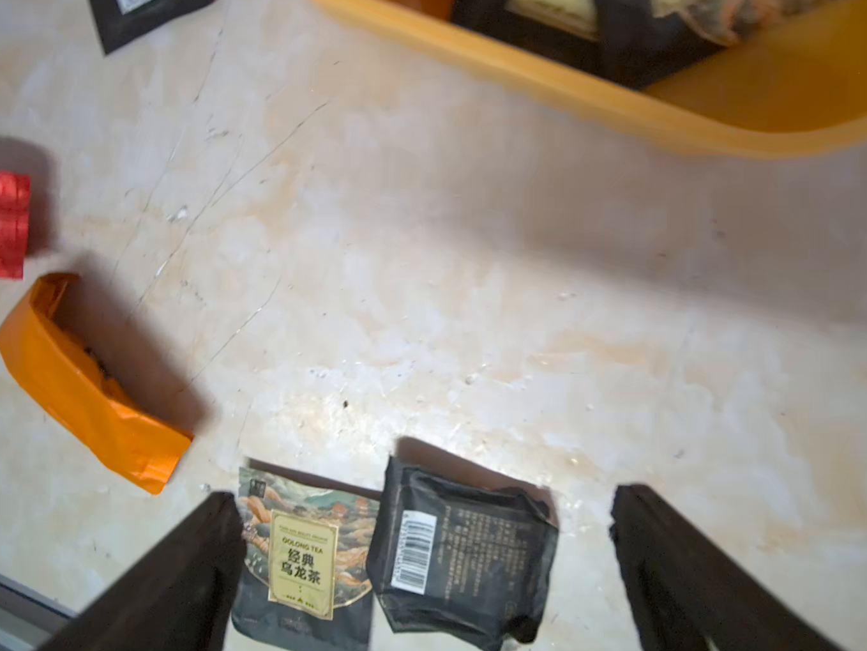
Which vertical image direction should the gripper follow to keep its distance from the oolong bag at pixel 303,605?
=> Up.
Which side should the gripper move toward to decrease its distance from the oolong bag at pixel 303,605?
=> Left.
